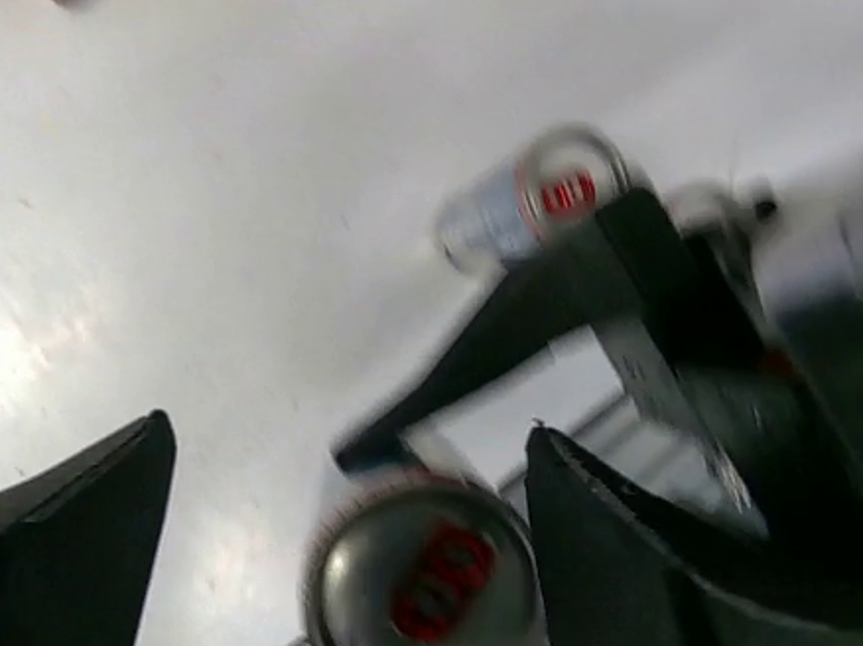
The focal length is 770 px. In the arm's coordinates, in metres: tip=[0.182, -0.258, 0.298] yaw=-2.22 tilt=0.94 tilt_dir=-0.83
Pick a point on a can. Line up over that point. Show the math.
Can: at (572, 170)
Spot straight below the gripper: (246, 395)
Error right in the picture ≈ 0.127 m
Error up in the picture ≈ 0.100 m
Picture right, in the arm's axes = (cos(yaw), sin(yaw)) = (cos(-2.22), sin(-2.22)) = (-0.605, -0.797)
Picture up, in the arm's axes = (-sin(yaw), cos(yaw)) = (0.797, -0.605)
Move = error right × picture right + error up × picture up = 0.127 × (-0.605, -0.797) + 0.100 × (0.797, -0.605) = (0.003, -0.162) m
New position = tip + move = (0.182, -0.258) + (0.003, -0.162) = (0.185, -0.420) m
Length of the move = √(0.003² + (-0.162)²) = 0.162 m
Already lined up (within 0.02 m)? 0.162 ≥ 0.02, so no
